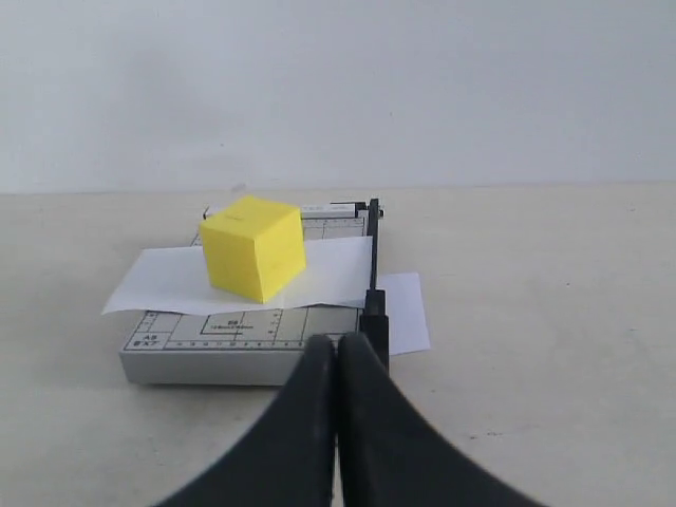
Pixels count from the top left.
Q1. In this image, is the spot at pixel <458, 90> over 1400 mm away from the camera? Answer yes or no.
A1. No

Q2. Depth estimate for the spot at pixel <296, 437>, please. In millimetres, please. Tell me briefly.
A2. It's 75 mm away.

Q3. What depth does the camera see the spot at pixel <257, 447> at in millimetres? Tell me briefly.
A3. About 73 mm from the camera.

